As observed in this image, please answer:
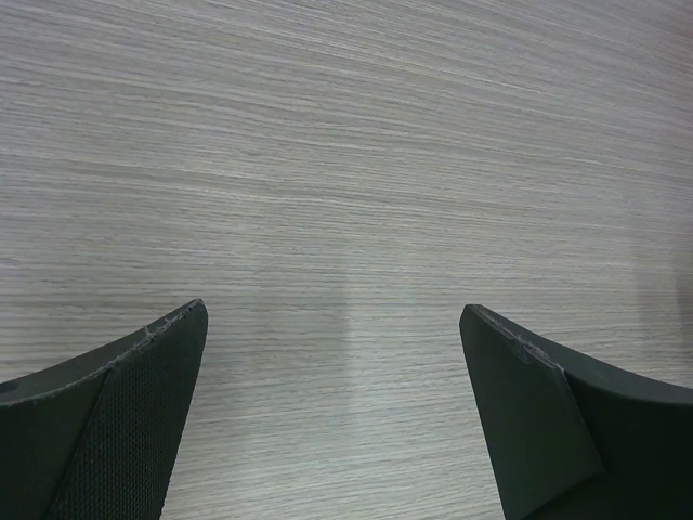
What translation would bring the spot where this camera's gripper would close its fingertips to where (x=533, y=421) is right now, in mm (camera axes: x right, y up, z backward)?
(46, -18, 52)

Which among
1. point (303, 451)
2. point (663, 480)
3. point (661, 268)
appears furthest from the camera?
point (661, 268)

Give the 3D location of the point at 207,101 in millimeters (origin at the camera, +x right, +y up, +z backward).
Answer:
(-78, 89, -235)

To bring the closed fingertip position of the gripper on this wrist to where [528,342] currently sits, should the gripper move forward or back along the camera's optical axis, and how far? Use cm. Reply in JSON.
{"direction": "back", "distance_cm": 4.4}

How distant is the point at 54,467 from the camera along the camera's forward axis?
70 mm

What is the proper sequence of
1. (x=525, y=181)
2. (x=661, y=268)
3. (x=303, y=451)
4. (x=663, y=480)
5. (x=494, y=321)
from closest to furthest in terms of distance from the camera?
(x=663, y=480), (x=494, y=321), (x=303, y=451), (x=525, y=181), (x=661, y=268)

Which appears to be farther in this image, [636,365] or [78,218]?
[636,365]

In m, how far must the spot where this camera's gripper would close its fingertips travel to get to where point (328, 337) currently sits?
0.093

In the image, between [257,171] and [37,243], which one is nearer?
[37,243]

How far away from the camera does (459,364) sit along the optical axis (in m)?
0.266

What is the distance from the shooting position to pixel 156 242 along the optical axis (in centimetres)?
21.4

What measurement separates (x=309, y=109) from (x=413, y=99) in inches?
2.97

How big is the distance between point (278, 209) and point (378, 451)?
0.147m

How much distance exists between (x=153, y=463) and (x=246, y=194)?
0.156 metres

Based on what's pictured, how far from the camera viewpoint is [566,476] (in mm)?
83

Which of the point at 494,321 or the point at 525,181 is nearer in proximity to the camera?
the point at 494,321

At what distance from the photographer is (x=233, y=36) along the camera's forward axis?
0.807ft

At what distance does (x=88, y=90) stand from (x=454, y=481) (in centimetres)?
29.6

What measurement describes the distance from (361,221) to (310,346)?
0.261ft

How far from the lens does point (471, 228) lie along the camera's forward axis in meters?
0.286

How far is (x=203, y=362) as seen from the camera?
0.214m

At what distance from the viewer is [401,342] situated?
254mm

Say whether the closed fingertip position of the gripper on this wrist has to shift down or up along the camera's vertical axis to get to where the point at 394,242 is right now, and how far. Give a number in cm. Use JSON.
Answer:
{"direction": "up", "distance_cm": 3.1}

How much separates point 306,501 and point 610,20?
454 mm

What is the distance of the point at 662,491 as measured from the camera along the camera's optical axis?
0.204ft

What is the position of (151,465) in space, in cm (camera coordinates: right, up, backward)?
(-4.9, -5.1, -10.5)

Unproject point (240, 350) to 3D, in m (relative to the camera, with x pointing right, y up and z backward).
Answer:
(-0.055, -0.046, -0.221)
